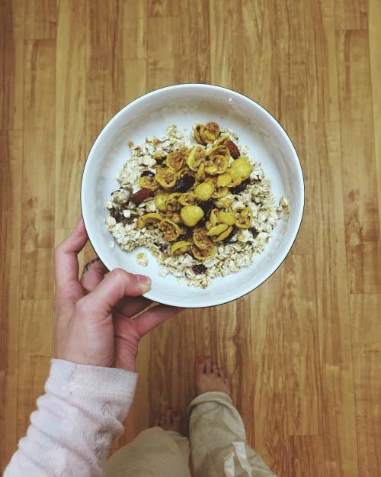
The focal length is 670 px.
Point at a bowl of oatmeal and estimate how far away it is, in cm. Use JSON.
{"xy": [193, 194], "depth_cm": 51.2}
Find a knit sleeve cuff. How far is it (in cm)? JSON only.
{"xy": [92, 378], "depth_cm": 48.6}
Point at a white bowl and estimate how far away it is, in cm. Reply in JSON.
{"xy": [184, 117], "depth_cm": 54.7}
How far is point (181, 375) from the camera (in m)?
0.70
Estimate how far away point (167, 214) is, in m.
0.52
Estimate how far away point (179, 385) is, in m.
0.70
